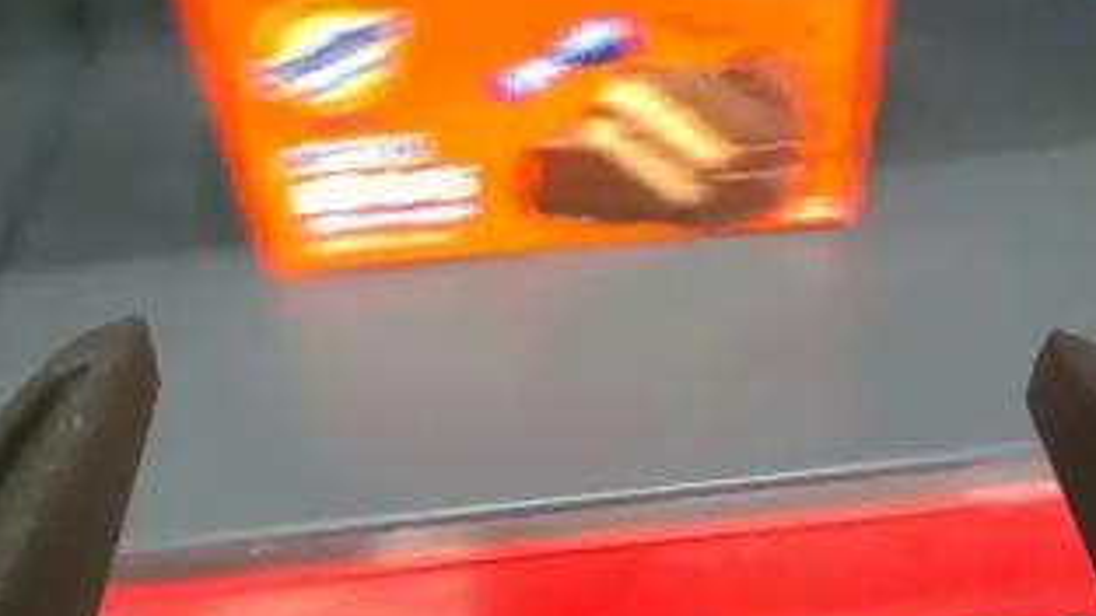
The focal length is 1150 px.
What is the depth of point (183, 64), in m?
0.459
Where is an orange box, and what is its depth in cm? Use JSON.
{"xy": [537, 61], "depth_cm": 30.6}
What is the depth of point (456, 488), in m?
0.284
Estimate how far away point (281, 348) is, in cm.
33.2
